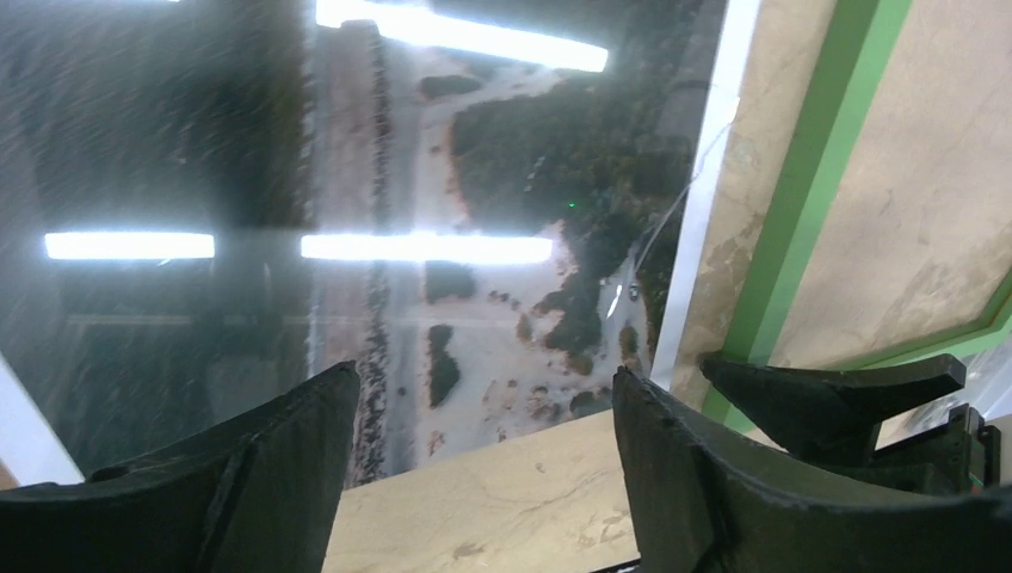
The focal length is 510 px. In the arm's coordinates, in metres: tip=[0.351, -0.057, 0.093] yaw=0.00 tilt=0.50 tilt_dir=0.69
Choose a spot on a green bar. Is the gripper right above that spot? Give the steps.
Green bar: pixel (809, 196)
Where the gripper would land: (423, 268)
Gap right in the image ≈ 0.196 m
Gap up in the image ≈ 0.009 m
Image right, in the arm's axes = (cos(yaw), sin(yaw)) = (cos(0.00), sin(0.00)) = (1.000, 0.000)
Image up, in the arm's axes = (-sin(yaw), cos(yaw)) = (0.000, 1.000)
Move = gap right × image right + gap up × image up = 0.196 × (1.000, 0.000) + 0.009 × (0.000, 1.000) = (0.196, 0.009) m
Goal = tip + move = (0.351, -0.057) + (0.196, 0.009) = (0.547, -0.048) m
Length of the move = √(0.196² + 0.009²) = 0.196 m
Lined up (within 0.02 m)? 0.196 ≥ 0.02, so no
